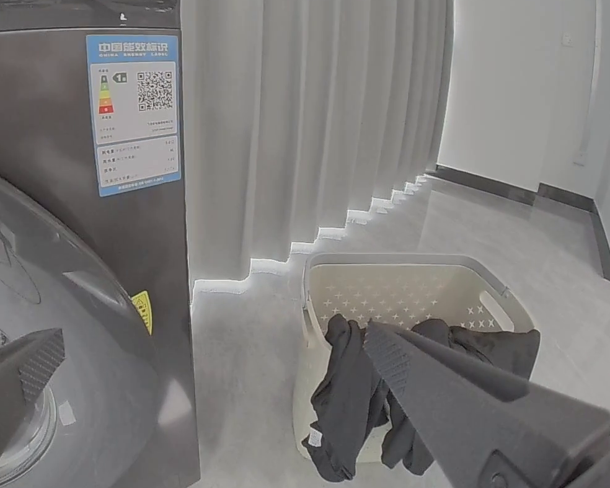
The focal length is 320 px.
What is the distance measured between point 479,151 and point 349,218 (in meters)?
1.20

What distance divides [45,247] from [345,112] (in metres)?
1.21

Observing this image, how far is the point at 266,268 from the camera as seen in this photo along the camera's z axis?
3.872 feet

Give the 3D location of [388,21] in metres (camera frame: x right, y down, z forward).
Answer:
(0.410, -0.897, 1.179)

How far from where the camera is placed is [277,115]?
3.015 feet

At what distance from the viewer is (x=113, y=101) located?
16.5cm

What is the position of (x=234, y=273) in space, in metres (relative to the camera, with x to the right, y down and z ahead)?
(-0.224, 0.101, 1.052)

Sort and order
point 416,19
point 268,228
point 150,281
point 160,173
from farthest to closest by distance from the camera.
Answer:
point 416,19
point 268,228
point 150,281
point 160,173

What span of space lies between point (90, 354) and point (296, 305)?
2.799 ft

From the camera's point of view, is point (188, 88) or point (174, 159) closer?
point (174, 159)

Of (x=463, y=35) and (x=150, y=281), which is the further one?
(x=463, y=35)

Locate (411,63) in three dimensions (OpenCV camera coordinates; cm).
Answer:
(58.6, -86.7, 149.1)

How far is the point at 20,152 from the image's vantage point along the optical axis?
13.4 centimetres

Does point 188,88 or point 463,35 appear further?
point 463,35

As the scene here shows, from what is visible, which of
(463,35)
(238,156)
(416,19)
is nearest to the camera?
(238,156)

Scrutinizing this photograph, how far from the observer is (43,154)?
0.15 m

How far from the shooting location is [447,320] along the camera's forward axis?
2.407 ft

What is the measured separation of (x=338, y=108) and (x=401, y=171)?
2.546ft

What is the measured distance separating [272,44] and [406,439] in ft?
3.09

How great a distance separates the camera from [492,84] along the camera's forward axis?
1.86 meters

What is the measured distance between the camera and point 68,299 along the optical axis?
167 millimetres

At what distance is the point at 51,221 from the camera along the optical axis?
0.448 ft

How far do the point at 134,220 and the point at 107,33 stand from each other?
13.6cm
